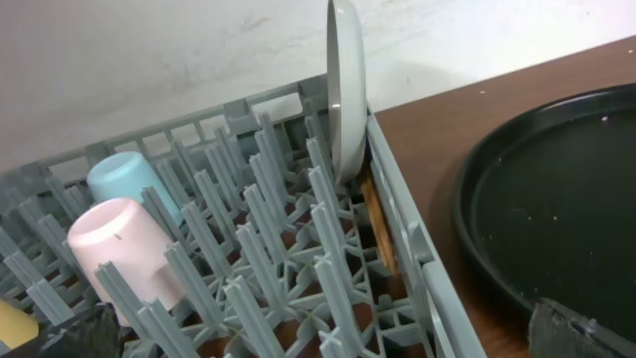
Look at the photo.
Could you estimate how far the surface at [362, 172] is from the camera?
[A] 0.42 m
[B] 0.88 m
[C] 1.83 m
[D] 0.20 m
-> A
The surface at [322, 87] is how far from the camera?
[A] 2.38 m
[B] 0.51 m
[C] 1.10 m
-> B
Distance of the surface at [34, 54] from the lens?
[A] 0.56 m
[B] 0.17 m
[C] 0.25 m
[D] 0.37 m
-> A
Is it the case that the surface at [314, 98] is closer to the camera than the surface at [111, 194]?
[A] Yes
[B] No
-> B
